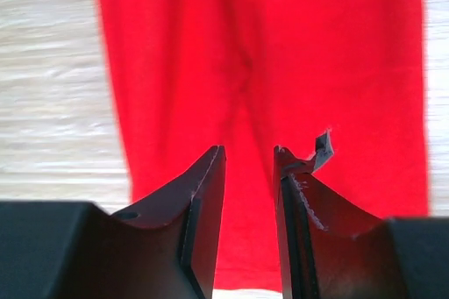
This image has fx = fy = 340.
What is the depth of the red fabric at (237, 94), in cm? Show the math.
Physical span ≈ 22.9 cm
Endpoints: (115, 98), (423, 90)
Apparent span = √((423 - 115)² + (98 - 90)²) = 308 px
Depth = focal length · physical span / apparent span = 340 · 22.9 / 308 = 25.3 cm
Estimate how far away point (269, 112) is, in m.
0.253
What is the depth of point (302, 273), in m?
0.072
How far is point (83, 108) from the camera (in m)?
0.284
